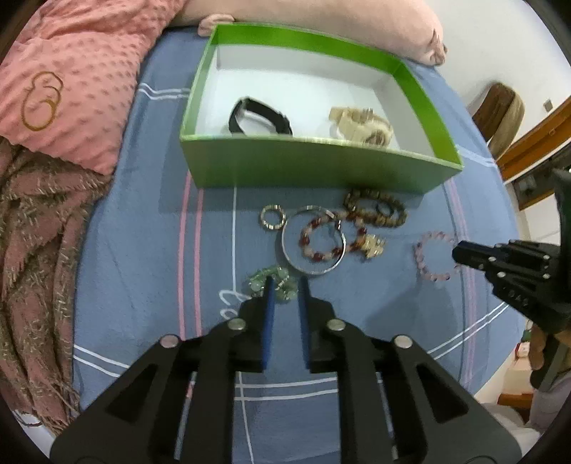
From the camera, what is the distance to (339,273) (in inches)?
7.53

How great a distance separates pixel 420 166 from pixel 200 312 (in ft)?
0.770

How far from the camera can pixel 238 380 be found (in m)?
0.146

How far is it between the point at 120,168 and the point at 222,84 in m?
0.162

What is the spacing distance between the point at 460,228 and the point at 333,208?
21.6cm

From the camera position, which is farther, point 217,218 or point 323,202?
point 323,202

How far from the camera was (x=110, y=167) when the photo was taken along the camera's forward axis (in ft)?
0.524

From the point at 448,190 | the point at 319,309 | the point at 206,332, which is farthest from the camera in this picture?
the point at 448,190

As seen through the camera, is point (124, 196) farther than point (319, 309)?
Yes

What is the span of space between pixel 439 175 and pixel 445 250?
0.329ft

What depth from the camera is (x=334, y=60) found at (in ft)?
0.793

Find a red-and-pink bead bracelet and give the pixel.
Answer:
[323,241]

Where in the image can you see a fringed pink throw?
[39,257]

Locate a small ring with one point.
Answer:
(272, 217)

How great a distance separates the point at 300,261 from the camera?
0.187 metres

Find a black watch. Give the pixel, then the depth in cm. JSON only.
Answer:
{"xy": [258, 118], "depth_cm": 22.1}

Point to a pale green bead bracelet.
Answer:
(288, 290)

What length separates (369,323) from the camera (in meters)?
0.183

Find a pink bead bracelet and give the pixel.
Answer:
(433, 258)

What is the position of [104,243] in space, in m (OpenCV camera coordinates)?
(-0.167, 0.014, 0.151)

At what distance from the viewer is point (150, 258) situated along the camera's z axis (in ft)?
0.526

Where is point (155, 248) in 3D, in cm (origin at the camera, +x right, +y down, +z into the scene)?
(-11.0, 1.7, 16.4)

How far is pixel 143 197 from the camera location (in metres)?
0.173
